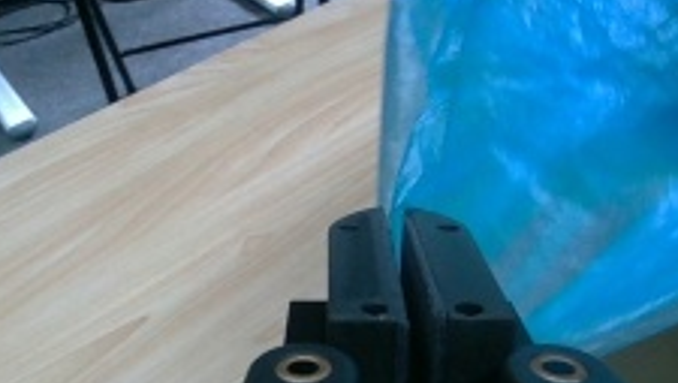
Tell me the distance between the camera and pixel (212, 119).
18.6 in
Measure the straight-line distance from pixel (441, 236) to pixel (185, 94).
16.7 in
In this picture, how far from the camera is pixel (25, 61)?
69.2 in
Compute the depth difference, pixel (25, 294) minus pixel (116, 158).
-3.3 in
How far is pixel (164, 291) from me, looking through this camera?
14.0 in
